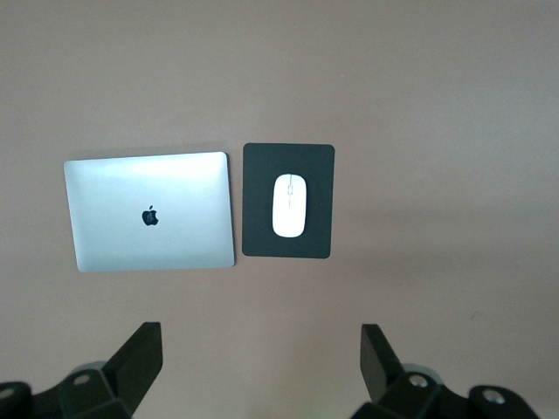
If the mouse were set centered on the silver laptop, would some of the silver laptop still show around it when seen from above?
yes
Facing the camera, which way do I nudge the silver laptop so it gets nearer the mouse, my left or right?
left
If an opening were sized for the silver laptop but the mouse needed to pass through, would it be too narrow or too wide?
too wide
A lid slides in horizontally and hides the mouse only after hiding the silver laptop. From which side of the image does it enter: right or left?
left
